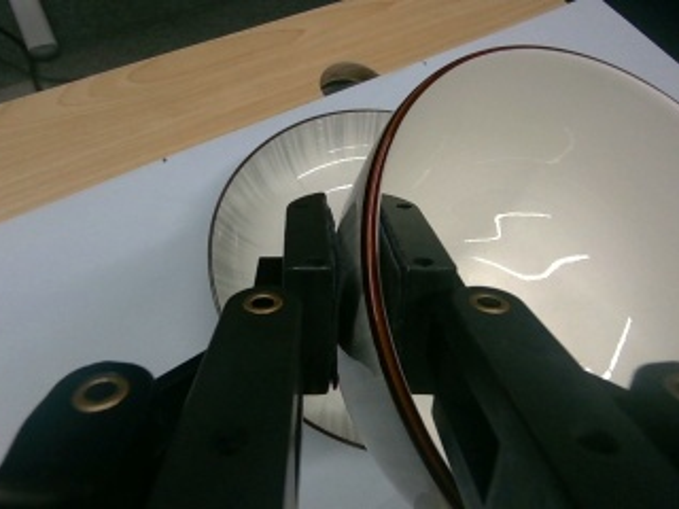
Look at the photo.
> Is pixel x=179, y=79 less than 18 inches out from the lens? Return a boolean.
true
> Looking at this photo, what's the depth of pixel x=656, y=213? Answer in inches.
Its depth is about 5 inches.
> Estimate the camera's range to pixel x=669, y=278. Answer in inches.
Pixel x=669, y=278 sits about 5 inches away.
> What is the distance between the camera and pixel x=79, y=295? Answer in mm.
The camera is 218 millimeters from pixel x=79, y=295.
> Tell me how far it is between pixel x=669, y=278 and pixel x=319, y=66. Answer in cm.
About 28 centimeters apart.
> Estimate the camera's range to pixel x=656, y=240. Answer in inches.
About 5 inches.
